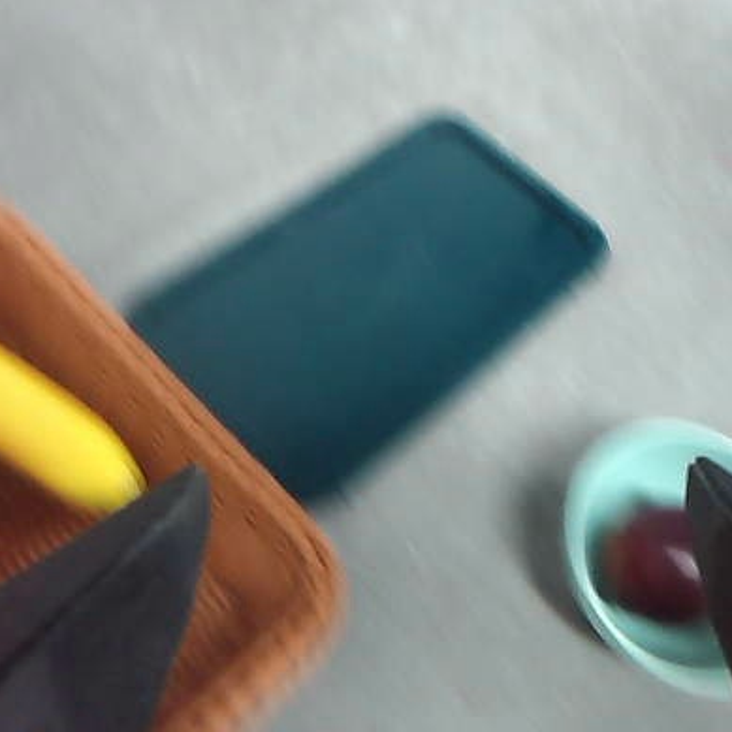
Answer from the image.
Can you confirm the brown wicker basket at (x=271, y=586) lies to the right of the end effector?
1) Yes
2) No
2
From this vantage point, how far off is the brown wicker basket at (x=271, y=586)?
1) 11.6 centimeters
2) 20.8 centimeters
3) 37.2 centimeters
3
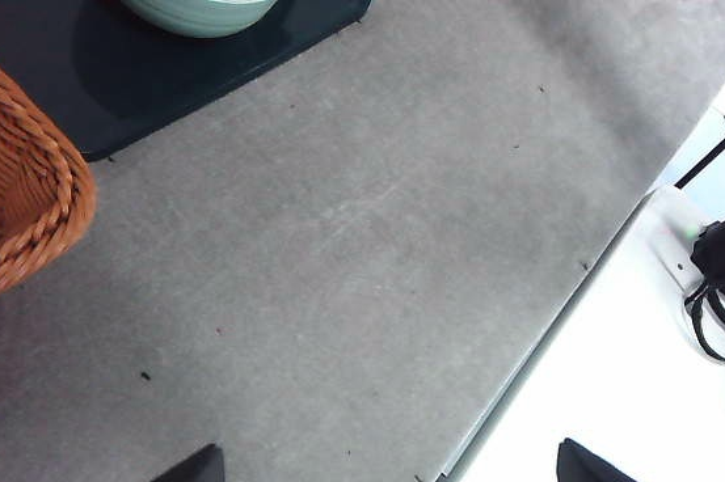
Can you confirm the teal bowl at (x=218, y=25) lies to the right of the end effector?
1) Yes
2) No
2
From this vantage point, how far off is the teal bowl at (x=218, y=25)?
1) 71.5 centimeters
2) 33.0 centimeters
2
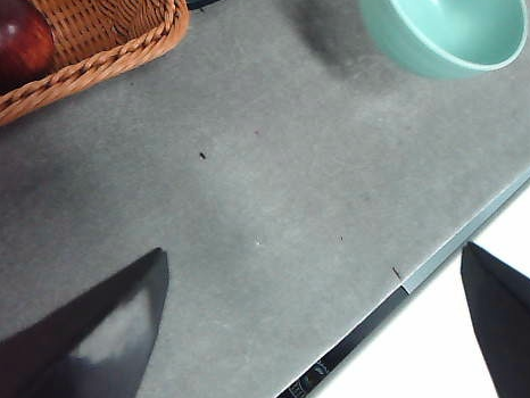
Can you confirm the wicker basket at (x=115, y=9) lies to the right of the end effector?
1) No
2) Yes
1
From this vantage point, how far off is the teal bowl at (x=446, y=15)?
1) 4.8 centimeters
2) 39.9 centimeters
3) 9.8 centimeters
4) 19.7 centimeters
2
